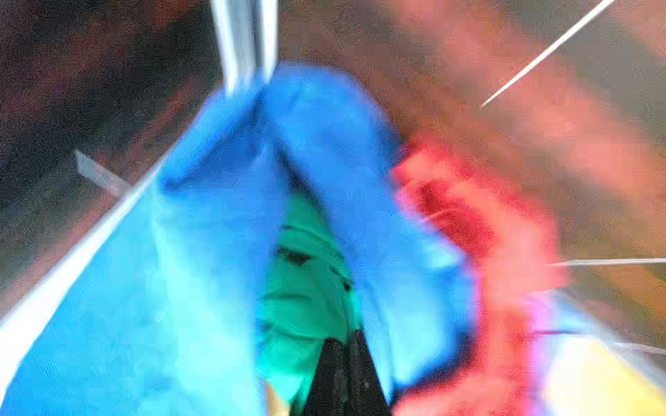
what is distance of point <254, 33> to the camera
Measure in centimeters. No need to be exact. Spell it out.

twenty-two centimetres

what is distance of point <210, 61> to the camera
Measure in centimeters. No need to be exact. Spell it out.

twenty-three centimetres

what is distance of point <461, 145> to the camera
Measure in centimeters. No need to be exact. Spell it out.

twenty-two centimetres

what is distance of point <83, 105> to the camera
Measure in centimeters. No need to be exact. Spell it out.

sixteen centimetres

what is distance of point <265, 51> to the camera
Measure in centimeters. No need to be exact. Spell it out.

twenty-three centimetres

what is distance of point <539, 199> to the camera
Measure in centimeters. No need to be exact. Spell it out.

twenty-two centimetres

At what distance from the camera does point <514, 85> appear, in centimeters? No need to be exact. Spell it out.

seventeen centimetres

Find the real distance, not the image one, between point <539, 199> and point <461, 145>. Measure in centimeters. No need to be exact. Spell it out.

nine centimetres

